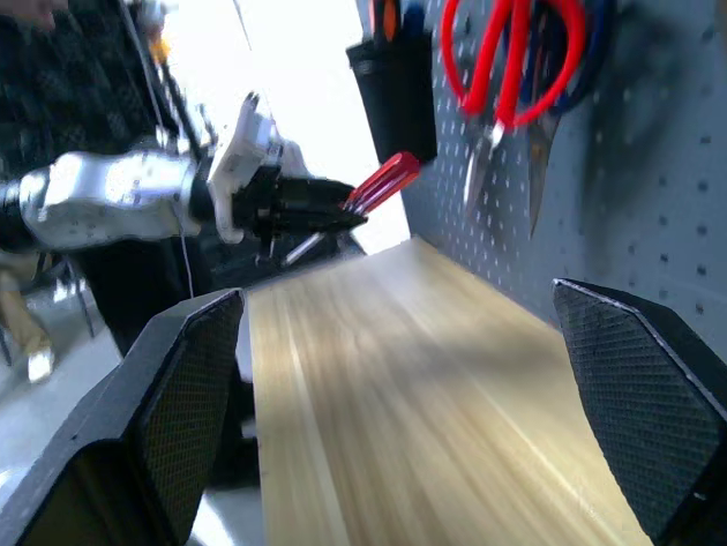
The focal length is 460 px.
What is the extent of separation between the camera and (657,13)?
0.220 meters

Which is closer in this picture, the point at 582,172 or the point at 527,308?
the point at 582,172

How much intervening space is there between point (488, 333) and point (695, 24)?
297 mm

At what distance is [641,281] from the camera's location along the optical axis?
29.3 centimetres

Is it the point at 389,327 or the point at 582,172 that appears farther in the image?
the point at 389,327

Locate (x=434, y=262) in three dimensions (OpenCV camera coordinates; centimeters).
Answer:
(9.9, -1.5, 64.1)

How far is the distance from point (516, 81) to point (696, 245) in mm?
134

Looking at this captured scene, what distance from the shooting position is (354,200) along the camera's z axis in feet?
1.159

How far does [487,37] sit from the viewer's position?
9.99 inches

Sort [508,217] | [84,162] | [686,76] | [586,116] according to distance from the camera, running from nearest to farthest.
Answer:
[686,76] < [586,116] < [84,162] < [508,217]

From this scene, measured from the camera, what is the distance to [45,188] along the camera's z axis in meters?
0.351

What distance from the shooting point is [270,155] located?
13.10 inches

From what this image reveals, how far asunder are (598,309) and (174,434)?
7.6 centimetres

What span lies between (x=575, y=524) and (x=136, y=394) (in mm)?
274

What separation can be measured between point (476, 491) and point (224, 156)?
10.69 inches

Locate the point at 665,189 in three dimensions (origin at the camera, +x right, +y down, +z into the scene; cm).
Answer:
(16.7, -4.6, 25.2)

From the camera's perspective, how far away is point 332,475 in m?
0.336

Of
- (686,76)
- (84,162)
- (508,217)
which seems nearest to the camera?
(686,76)

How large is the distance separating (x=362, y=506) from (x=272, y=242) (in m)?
0.207

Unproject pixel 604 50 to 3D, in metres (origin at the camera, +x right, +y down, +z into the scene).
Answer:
(0.134, -0.124, 0.253)

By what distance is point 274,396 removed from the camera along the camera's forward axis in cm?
44.7

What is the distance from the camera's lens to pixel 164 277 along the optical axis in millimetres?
884

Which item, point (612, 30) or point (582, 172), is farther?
point (582, 172)
